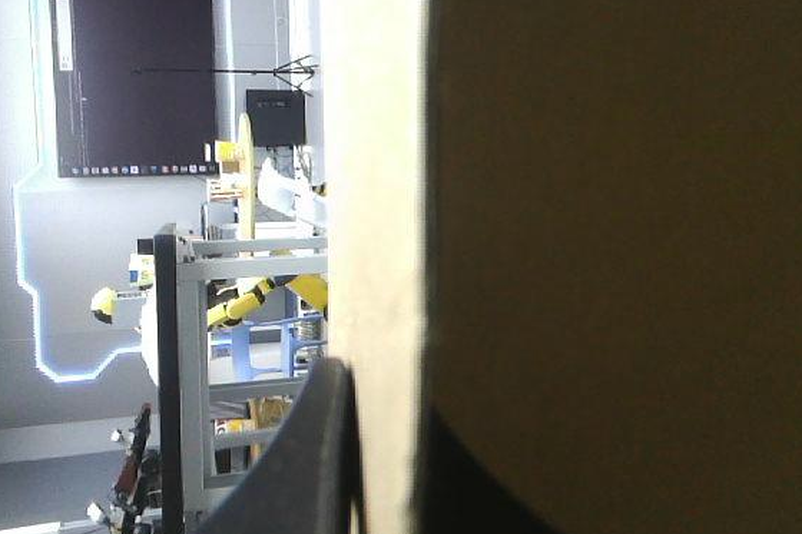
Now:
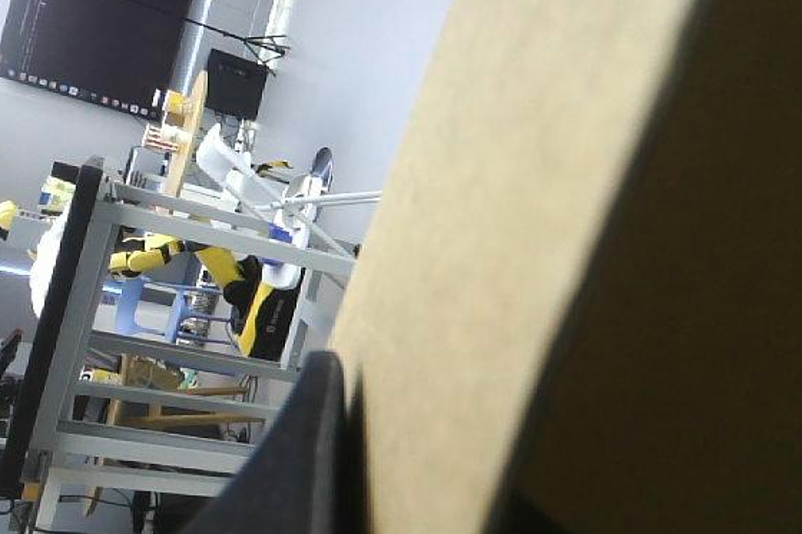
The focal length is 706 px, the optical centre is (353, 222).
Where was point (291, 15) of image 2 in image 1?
[310, 34]
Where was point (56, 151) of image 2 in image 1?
[136, 229]
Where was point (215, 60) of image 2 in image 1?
[252, 100]
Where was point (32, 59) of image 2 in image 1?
[89, 153]
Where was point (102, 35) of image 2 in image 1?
[144, 110]
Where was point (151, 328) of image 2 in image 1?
[268, 368]
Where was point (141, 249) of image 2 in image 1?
[235, 297]
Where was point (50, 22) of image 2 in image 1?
[95, 113]
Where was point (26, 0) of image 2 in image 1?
[68, 101]
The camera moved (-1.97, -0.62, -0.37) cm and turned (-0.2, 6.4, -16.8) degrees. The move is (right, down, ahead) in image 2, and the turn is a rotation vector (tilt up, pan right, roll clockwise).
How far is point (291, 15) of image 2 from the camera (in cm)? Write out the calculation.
Same point in image 1: (310, 34)
Lens distortion: small
Without the rotation = (310, 34) rotated by (0.2, -6.4, 16.8) degrees = (289, 14)
Parallax in x = 289 - 291 = -2 px, too small to triangulate
Depth by eye ~ 455.6 cm
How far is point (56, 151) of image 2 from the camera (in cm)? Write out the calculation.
Same point in image 1: (136, 229)
Lens distortion: small
Without the rotation = (136, 229) rotated by (0.2, -6.4, 16.8) degrees = (55, 149)
Parallax in y = 149 - 151 = -2 px, too small to triangulate
Depth by eye ~ 426.8 cm
